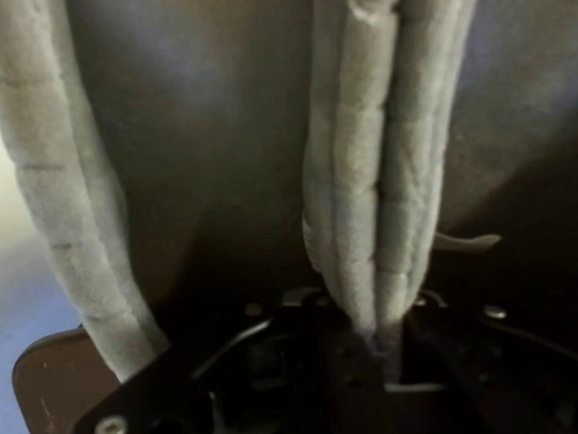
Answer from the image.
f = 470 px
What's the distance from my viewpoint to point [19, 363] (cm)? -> Around 29.7 cm.
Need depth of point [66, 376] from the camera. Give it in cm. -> Approximately 29.9 cm.
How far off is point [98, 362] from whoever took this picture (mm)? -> The depth is 297 mm.
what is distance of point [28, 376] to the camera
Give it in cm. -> Roughly 29.9 cm.
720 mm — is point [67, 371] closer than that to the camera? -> yes
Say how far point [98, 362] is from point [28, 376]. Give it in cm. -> 4.8 cm or so.
